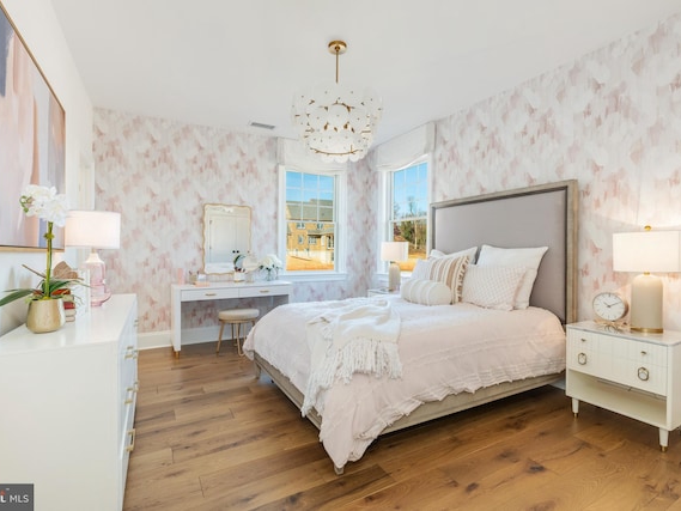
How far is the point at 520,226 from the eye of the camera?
10.8 ft

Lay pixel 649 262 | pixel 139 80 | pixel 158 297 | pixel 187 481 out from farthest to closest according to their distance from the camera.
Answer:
pixel 158 297 > pixel 139 80 > pixel 649 262 > pixel 187 481

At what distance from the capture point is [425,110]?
397 cm

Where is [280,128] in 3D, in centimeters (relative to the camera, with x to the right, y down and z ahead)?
(-74, -157, 446)

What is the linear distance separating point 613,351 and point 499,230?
1.43 m

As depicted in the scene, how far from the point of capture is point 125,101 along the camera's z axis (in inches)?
145

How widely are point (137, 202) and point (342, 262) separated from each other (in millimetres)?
2757

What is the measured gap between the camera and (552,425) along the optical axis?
2400 millimetres

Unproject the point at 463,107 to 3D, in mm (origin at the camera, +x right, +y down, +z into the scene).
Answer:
(1301, -1571, 3856)

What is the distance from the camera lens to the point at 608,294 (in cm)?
254

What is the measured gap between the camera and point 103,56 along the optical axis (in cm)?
283

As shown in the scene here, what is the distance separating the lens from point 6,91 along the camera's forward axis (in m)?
1.43

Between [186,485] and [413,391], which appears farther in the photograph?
[413,391]

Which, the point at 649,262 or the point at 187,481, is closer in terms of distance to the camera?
the point at 187,481

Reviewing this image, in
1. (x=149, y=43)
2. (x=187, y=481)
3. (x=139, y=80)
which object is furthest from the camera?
(x=139, y=80)

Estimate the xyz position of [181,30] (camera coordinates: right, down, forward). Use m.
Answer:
(-1.12, -1.57, 2.51)

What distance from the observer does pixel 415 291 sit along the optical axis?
323cm

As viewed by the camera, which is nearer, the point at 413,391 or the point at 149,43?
the point at 413,391

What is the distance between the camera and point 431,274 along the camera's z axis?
11.2 ft

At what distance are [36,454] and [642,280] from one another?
10.5 ft

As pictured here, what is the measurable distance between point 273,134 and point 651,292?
4088 millimetres

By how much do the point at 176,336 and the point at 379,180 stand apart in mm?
3358

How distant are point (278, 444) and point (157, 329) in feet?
8.99
